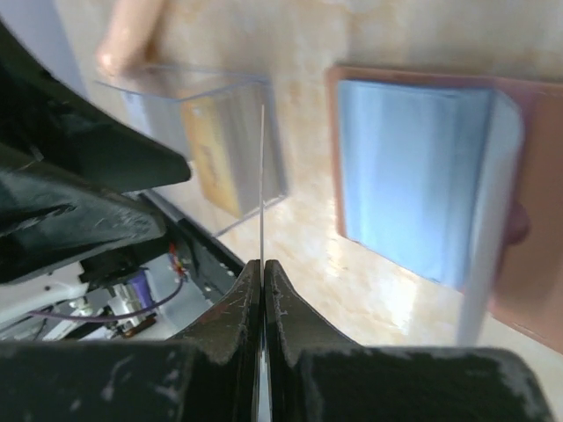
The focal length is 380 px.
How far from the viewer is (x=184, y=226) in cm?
54.1

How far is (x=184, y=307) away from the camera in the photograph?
770 mm

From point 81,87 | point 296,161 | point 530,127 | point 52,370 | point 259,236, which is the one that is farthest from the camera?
point 81,87

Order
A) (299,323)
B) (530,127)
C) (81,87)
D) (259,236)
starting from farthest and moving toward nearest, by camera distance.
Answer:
(81,87) → (259,236) → (530,127) → (299,323)

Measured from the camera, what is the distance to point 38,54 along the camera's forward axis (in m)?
0.657

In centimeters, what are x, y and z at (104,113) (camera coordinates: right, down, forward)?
(-8.7, -4.8, 18.4)

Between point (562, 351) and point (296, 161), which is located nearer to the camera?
point (562, 351)

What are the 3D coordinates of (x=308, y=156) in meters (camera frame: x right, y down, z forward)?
(0.017, -0.035, 0.247)

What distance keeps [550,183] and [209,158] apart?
0.195 meters

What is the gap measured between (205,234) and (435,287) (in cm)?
34.4

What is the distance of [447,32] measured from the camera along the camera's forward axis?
0.145 metres

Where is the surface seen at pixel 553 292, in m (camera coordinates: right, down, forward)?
(0.111, 0.033, 0.155)

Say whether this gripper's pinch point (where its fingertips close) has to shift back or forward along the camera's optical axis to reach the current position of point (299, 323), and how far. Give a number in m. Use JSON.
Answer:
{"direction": "back", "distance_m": 0.064}

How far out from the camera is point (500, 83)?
0.139 metres

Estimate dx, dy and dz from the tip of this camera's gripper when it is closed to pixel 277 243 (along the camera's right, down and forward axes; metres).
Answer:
(0.003, 0.007, 0.186)

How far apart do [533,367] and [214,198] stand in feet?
0.711

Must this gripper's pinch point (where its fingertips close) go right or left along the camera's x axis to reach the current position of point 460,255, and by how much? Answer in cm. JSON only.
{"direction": "right", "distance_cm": 8.8}

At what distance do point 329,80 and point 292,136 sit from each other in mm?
54

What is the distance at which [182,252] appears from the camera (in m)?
0.581

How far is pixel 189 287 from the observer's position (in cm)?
66.5

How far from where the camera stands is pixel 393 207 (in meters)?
0.192

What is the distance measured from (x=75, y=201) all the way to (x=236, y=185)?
11.5 cm

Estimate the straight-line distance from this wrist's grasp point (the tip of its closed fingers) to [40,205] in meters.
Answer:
0.095

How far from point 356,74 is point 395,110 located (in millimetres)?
34

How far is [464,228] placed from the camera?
16.6cm

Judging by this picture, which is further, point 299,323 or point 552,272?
point 552,272

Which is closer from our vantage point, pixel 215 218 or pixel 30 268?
pixel 30 268
